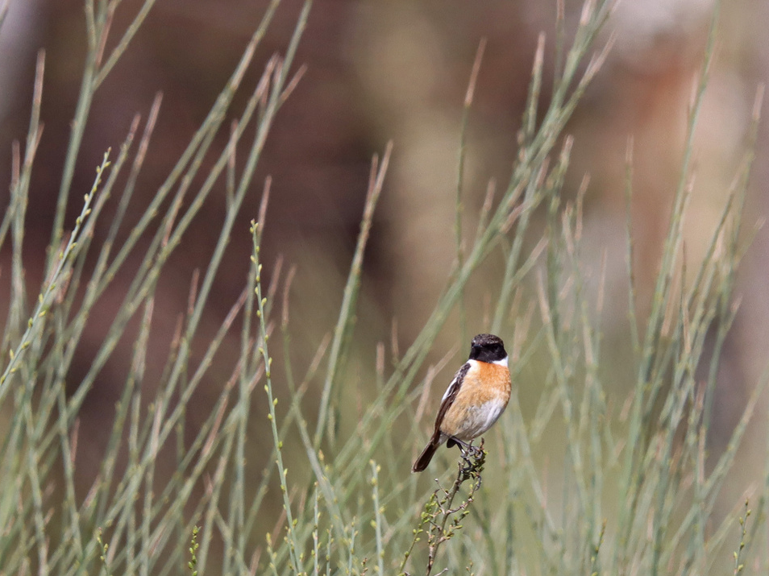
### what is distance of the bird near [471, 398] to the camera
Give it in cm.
Approx. 136.1 centimeters

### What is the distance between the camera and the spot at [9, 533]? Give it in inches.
Approx. 64.3 inches

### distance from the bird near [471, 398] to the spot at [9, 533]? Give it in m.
Approx. 0.478 meters

